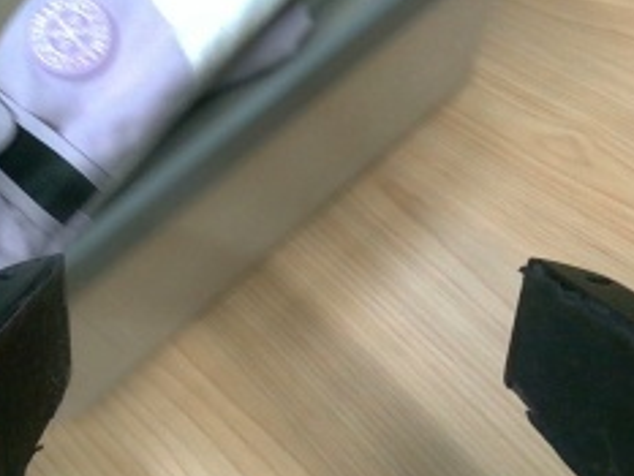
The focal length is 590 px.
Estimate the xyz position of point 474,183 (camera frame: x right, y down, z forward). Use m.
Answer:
(0.060, -0.021, 0.242)

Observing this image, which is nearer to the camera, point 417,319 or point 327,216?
point 417,319

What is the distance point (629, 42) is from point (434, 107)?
0.087m

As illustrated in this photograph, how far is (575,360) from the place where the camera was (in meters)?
0.088

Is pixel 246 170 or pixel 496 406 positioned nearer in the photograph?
pixel 246 170

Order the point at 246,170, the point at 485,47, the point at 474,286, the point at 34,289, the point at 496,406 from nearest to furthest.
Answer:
the point at 34,289
the point at 246,170
the point at 496,406
the point at 474,286
the point at 485,47

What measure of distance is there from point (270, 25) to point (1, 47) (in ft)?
0.323

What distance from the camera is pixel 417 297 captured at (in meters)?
0.221

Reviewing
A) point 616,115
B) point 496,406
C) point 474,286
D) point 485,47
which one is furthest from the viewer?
point 485,47

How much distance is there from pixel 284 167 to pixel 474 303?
0.085 m

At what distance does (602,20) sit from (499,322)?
0.488ft

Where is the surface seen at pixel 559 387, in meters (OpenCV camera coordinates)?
(0.035, 0.022, 0.091)

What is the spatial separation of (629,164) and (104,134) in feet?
0.631

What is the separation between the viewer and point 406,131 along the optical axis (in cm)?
25.2

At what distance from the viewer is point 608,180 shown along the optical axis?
0.238 meters

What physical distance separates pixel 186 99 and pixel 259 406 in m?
0.108

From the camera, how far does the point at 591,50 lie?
0.269 meters

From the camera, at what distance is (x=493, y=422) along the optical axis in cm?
19.8

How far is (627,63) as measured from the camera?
0.264 metres

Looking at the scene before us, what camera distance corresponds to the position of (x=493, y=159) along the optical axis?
0.247 meters

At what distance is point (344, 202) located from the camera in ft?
0.797

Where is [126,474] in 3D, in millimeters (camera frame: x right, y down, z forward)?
(-67, 83, 197)

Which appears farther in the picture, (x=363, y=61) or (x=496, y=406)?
(x=496, y=406)
